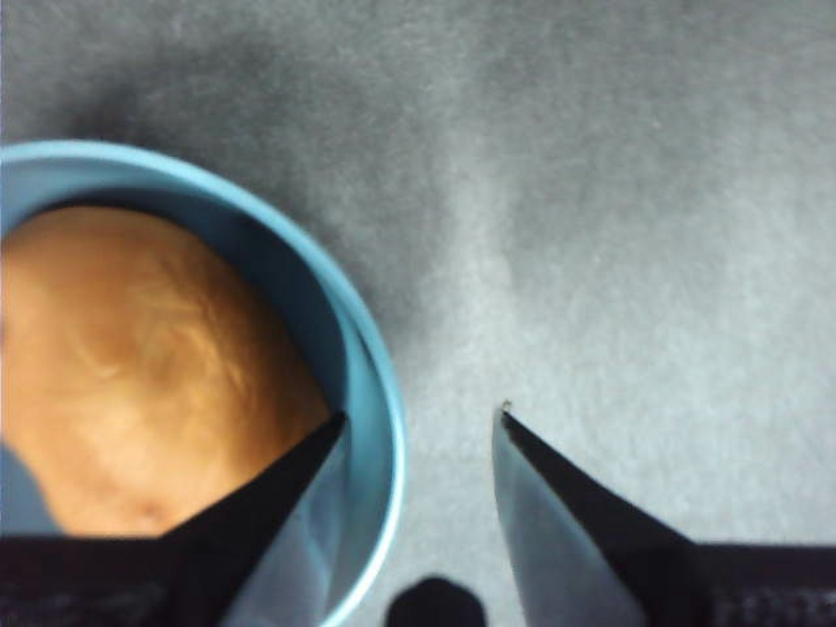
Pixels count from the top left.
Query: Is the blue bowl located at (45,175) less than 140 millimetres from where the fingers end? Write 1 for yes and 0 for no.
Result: 1
